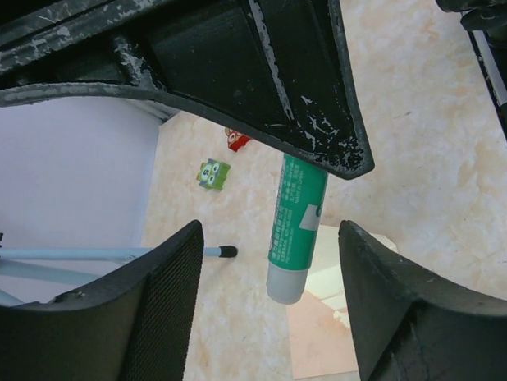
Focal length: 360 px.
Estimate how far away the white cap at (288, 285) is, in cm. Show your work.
Actual size ~ 1.6 cm
Endpoints: (266, 281), (304, 288)
Size in the image = sqrt((304 - 266)**2 + (288 - 281)**2) = 39 px
Depth = focal length * actual size / size in the image = 360 * 1.6 / 39 = 14.8 cm
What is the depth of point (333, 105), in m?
0.121
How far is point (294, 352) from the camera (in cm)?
42.2
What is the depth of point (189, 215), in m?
0.687
